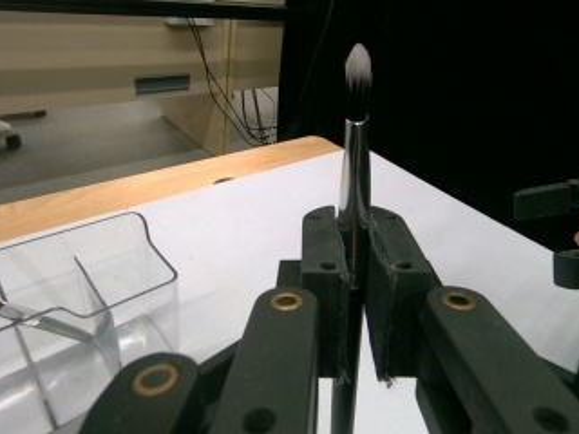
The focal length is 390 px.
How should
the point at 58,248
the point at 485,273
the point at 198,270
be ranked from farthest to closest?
the point at 485,273
the point at 198,270
the point at 58,248

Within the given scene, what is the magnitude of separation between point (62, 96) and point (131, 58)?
255 mm

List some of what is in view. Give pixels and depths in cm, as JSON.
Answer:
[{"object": "slim makeup brush", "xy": [355, 163], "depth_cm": 9.2}]

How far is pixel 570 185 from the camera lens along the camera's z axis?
295 millimetres

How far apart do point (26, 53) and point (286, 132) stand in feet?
2.97

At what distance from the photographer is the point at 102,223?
10.30 inches

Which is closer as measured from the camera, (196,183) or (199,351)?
(199,351)

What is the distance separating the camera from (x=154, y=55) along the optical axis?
1410mm

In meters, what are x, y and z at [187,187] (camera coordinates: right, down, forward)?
(-0.135, -0.040, 0.529)

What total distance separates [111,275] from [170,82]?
4.556 ft

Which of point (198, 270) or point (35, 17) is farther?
point (35, 17)

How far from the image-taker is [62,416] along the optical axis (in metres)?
0.24

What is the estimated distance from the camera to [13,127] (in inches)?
71.17

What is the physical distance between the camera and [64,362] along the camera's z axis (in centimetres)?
22.3

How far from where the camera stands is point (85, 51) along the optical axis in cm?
127.0

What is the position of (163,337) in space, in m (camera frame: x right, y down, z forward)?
(-0.084, 0.081, 0.268)

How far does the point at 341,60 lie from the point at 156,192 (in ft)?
3.92

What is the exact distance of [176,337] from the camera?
279 millimetres
